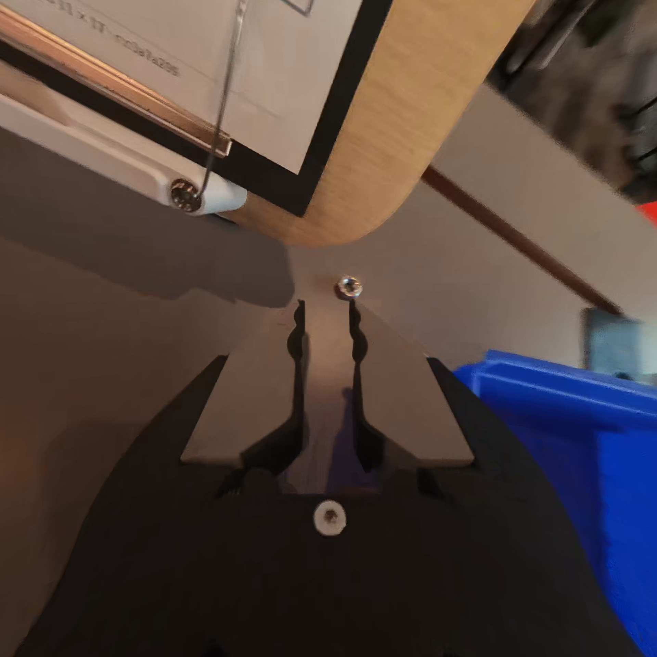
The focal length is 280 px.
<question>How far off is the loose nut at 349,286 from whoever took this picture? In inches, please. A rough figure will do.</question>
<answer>8 inches</answer>
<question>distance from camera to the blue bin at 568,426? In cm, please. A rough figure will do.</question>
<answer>23 centimetres</answer>
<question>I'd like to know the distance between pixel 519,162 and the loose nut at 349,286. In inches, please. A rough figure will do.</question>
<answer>10 inches</answer>
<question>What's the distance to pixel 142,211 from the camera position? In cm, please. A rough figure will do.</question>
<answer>19 centimetres</answer>
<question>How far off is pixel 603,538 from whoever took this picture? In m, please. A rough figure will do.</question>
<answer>0.21 metres</answer>
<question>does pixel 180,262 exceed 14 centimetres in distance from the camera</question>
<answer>yes</answer>
